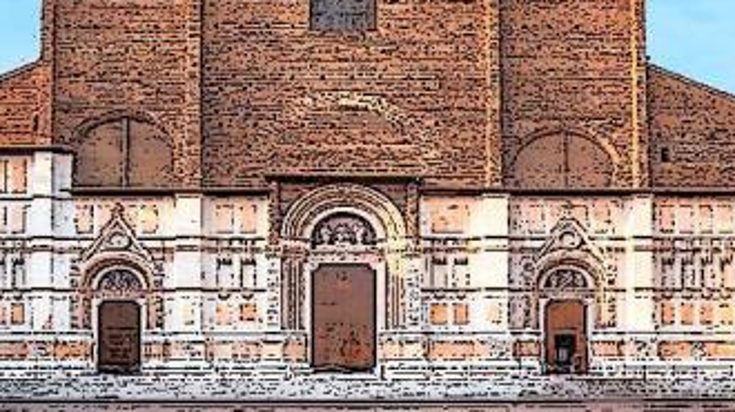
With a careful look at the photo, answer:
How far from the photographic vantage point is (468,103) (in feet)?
157

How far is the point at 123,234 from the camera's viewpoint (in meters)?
46.8

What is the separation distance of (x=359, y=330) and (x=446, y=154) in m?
5.54

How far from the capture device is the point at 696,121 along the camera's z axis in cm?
4836

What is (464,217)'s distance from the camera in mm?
47560

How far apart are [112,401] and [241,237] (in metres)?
9.49

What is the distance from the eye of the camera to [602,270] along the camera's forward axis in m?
47.7

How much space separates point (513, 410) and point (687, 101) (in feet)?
56.7

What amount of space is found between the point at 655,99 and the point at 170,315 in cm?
1493

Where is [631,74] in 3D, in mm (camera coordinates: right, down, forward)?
(7471, -3725, 48155)

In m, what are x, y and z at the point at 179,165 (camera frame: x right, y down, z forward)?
(-5.23, -1.12, 47.22)

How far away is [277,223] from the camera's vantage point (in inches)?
1845

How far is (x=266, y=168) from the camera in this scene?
156ft

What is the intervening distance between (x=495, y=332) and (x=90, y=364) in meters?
11.1

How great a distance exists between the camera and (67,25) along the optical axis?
156ft

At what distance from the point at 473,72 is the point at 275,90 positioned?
221 inches

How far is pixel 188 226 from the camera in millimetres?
46818

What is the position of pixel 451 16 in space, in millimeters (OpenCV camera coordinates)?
(2379, -5390, 48251)
